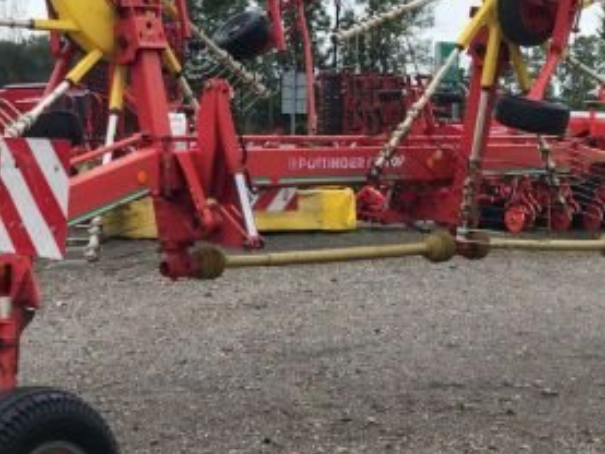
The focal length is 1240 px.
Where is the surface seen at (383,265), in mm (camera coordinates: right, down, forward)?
(894, 418, 14094)

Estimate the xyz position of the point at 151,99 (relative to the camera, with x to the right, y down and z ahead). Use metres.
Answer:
(-0.73, -0.62, 5.98)

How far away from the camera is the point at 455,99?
33.2 ft

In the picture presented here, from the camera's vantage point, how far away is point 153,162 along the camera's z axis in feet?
18.2

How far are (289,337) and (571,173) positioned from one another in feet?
8.13

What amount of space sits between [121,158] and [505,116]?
192 cm

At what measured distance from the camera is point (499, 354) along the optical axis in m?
8.82

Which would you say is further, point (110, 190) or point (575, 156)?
point (575, 156)

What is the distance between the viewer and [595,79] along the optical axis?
24.9ft

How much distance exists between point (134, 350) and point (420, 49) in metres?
2.85

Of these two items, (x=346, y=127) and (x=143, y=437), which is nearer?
(x=143, y=437)

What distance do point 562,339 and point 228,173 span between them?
4593mm

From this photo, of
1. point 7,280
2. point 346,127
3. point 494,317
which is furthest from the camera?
point 494,317

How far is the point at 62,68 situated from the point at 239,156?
135 cm

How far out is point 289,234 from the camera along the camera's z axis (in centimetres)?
1711

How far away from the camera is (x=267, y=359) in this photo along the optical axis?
8.38m

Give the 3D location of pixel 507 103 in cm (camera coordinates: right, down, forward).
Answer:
(101, -61, 617)

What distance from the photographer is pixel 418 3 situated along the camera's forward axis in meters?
6.77

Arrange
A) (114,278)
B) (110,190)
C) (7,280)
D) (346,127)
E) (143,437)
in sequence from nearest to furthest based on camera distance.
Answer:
(7,280), (110,190), (143,437), (346,127), (114,278)

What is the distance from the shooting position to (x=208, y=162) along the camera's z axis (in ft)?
18.5

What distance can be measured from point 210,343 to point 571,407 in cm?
274

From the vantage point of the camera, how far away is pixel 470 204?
6.84 metres
